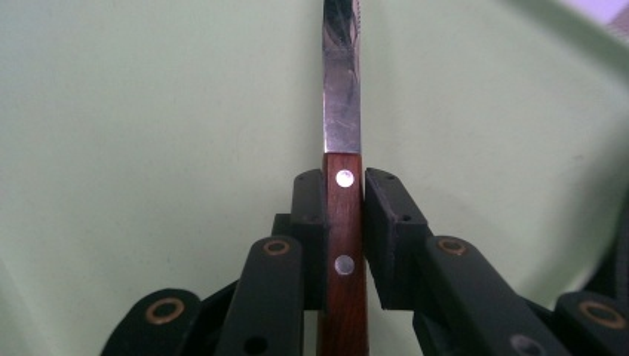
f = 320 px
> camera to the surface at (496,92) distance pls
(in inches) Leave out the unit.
5.6
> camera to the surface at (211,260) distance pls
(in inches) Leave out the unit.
5.2
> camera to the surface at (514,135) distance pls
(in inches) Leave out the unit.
5.4
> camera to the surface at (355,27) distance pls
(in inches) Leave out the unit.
4.2
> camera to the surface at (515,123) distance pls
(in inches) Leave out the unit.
5.4
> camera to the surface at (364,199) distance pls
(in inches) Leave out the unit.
3.7
